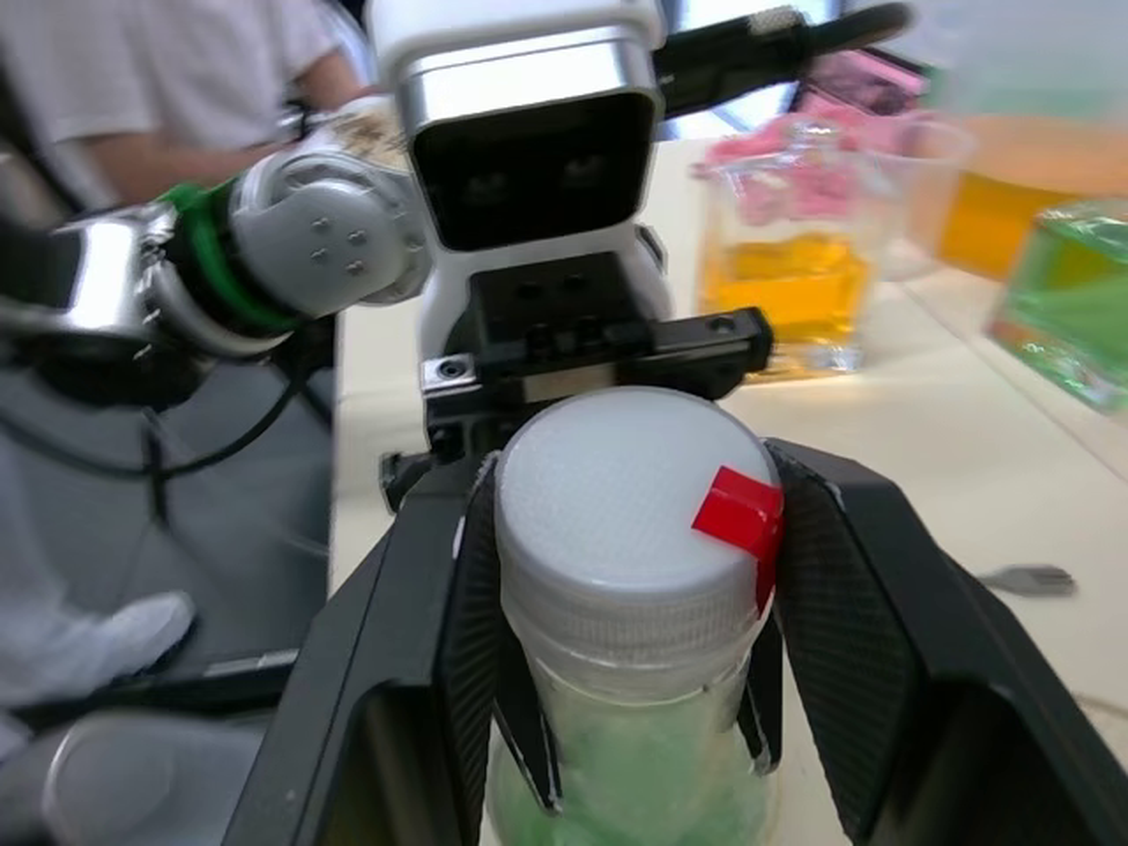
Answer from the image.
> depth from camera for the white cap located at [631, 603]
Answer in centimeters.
about 7.7 cm
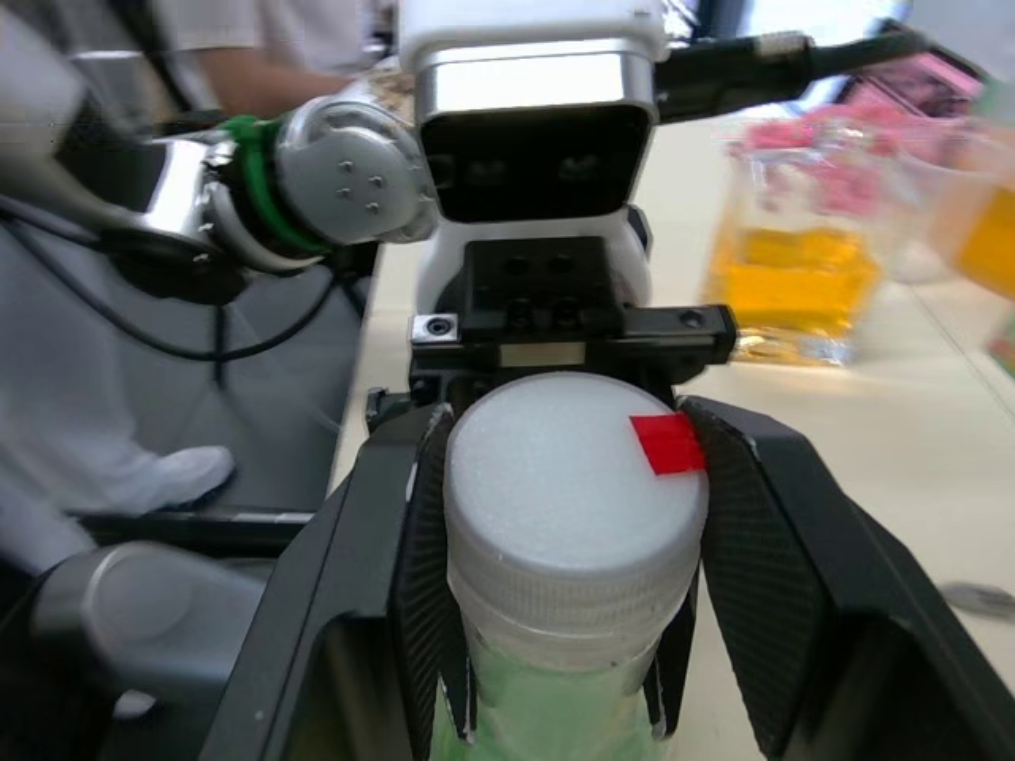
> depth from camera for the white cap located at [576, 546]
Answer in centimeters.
about 7.9 cm
